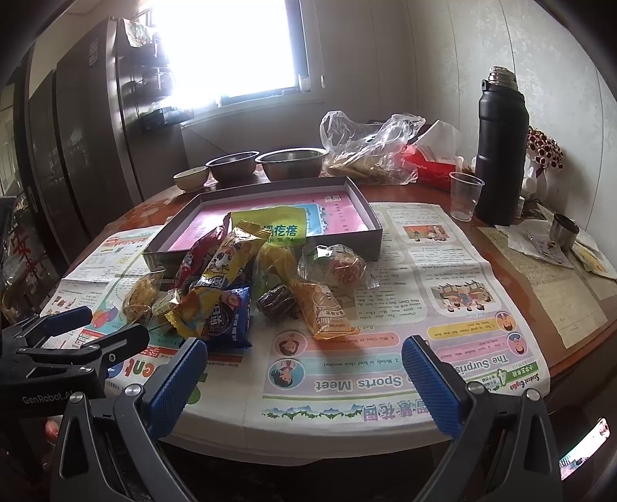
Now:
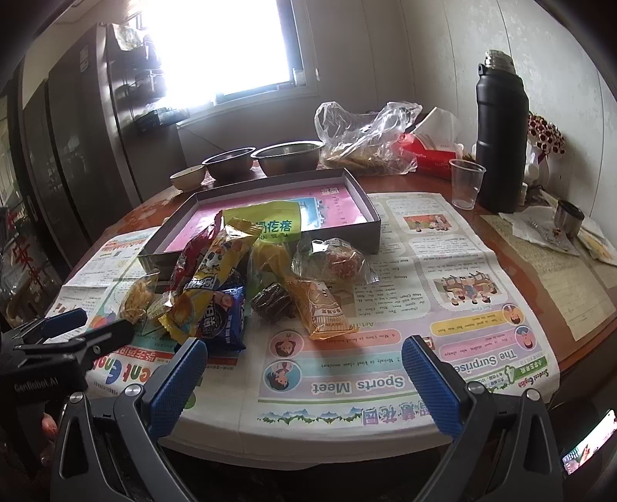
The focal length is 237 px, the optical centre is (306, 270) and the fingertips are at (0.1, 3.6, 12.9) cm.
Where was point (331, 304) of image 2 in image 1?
[334, 306]
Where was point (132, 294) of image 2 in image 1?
[137, 290]
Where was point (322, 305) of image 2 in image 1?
[326, 307]
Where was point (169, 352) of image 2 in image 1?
[173, 349]
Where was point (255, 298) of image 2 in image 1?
[261, 299]
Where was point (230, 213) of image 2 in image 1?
[237, 215]
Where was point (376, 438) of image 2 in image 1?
[375, 433]
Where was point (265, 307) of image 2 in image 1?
[271, 307]
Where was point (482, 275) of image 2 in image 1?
[477, 284]
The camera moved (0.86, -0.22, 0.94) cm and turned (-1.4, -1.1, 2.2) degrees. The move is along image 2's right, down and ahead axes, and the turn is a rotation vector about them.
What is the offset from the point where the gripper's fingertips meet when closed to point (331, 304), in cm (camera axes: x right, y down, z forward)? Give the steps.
In image 1: (334, 306)
Lens distortion: small
Corrected for the turn = (334, 306) rotated by (1.4, 1.1, -2.2) degrees = (340, 299)
Parallax in x = 340 - 331 = 9 px, too small to triangulate
Depth by eye ~ 17.7 cm
Right of the camera = (x - centre x) * depth / focal length = (331 - 306) * 17.7 / 237 = 1.9 cm
Down from the camera = (y - centre y) * depth / focal length = (304 - 270) * 17.7 / 237 = 2.5 cm
From the fingertips = (right, down, depth) - fingertips = (1.9, 2.5, 17.7) - (0.1, 3.6, 12.9) = (1.8, -1.1, 4.8) cm
Would closing now pinch that exact spot? no
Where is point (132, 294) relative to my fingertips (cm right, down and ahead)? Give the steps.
In image 1: (137, 290)
Lens distortion: too large to triangulate
Depth by eye ~ 20.0 cm
Right of the camera ~ -18.2 cm
Down from the camera ~ 2.5 cm
From the fingertips = (right, down, depth) - fingertips = (-18.2, 2.5, 20.0) - (0.1, 3.6, 12.9) = (-18.3, -1.1, 7.1) cm
Would closing now pinch that exact spot? no
